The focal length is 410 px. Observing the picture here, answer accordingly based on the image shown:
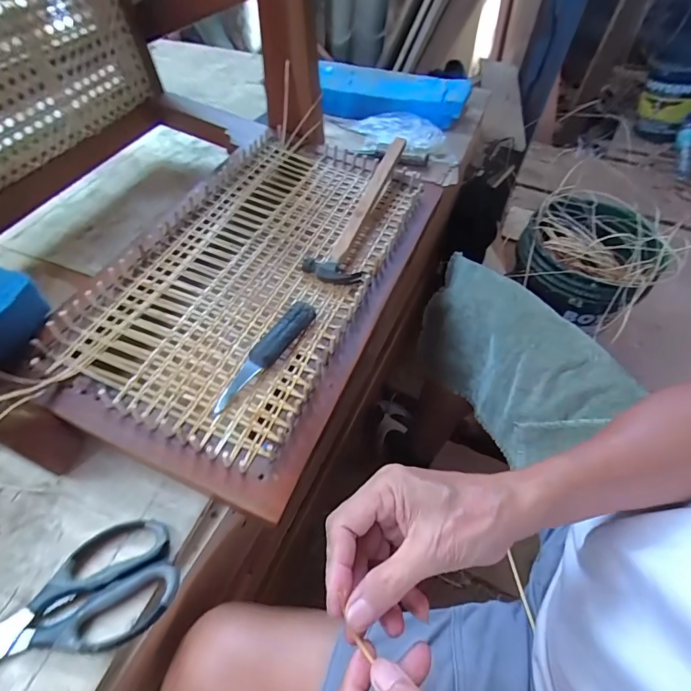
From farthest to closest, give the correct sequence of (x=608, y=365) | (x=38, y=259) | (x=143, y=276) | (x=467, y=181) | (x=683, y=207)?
(x=683, y=207), (x=467, y=181), (x=38, y=259), (x=608, y=365), (x=143, y=276)

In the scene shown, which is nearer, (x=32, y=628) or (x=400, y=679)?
(x=400, y=679)

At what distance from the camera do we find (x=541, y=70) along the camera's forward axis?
1405 mm

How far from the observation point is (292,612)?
1.172 feet

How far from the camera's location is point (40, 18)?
0.488 m

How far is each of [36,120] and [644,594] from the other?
776 millimetres

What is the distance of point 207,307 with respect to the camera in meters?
0.440

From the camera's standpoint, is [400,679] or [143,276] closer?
[400,679]

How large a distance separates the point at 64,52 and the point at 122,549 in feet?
1.957

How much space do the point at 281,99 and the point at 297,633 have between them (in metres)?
0.654

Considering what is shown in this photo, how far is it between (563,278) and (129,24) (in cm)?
88.9

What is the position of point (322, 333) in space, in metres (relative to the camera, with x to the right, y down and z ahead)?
(-0.025, -0.013, 0.440)

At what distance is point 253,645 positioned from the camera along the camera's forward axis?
0.329 meters

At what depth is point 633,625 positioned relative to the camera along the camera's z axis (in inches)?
10.75

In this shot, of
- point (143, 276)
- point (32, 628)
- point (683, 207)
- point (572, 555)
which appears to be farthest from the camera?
point (683, 207)

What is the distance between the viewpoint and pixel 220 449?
14.09 inches

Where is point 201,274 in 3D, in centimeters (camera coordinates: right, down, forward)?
(-16.2, -8.0, 46.4)

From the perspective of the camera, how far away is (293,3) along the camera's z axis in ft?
1.607

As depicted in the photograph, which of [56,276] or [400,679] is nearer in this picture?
[400,679]

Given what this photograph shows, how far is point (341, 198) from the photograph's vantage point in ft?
1.862

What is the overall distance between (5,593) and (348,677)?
28.8 centimetres

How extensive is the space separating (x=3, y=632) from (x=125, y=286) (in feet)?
1.013

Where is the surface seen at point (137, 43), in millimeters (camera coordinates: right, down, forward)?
(-306, -445, 608)
